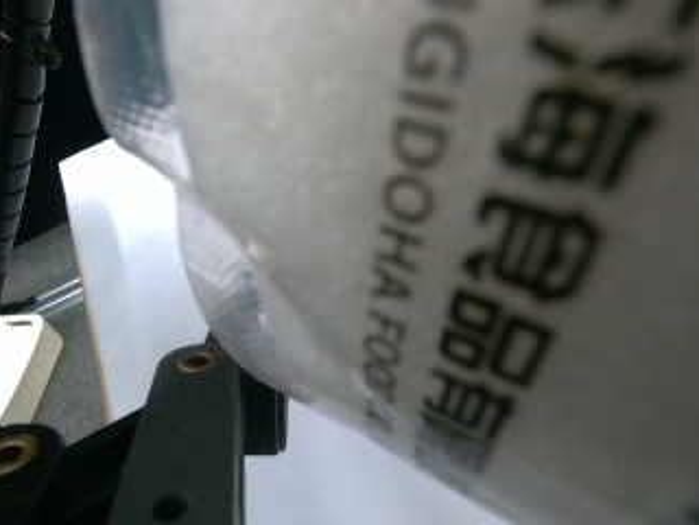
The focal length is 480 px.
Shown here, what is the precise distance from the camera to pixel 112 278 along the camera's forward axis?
267 mm

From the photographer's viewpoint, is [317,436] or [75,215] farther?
[75,215]

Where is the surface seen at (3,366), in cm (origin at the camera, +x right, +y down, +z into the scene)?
(-77.0, 23.1, 99.9)

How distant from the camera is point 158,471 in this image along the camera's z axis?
5.9 cm

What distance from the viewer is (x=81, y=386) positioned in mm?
1040

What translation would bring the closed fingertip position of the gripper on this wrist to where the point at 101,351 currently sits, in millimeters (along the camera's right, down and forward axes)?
(-130, 39, 124)

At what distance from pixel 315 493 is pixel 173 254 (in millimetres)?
157

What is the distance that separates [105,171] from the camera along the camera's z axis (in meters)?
0.330

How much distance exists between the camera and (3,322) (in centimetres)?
108.3

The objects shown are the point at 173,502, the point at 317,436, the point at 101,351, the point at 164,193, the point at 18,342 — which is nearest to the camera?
the point at 173,502

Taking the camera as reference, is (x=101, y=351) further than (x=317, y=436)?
Yes

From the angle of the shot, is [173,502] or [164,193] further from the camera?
[164,193]

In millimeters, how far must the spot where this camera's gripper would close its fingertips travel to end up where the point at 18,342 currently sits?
1212

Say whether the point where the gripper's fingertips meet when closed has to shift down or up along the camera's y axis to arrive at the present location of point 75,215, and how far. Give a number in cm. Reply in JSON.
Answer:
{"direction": "up", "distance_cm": 3.8}

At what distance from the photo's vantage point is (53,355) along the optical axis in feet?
3.589

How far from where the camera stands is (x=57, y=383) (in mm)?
1053

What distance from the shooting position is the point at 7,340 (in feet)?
3.428

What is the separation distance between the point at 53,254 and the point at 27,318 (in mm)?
294

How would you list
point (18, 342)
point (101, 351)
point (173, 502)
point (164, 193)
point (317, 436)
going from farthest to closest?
point (18, 342)
point (164, 193)
point (101, 351)
point (317, 436)
point (173, 502)

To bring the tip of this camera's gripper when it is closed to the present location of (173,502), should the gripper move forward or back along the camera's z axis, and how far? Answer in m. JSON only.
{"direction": "back", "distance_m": 0.057}

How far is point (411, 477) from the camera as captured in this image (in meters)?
0.178

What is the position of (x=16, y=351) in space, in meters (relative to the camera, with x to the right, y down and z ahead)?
(-0.757, 0.201, 1.024)

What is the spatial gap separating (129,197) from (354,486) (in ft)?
0.769

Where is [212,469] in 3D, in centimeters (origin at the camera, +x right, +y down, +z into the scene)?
(-1.8, 2.7, 6.0)

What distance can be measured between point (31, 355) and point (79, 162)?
2.940ft

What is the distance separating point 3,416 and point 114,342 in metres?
0.957

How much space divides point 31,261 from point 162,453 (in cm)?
153.9
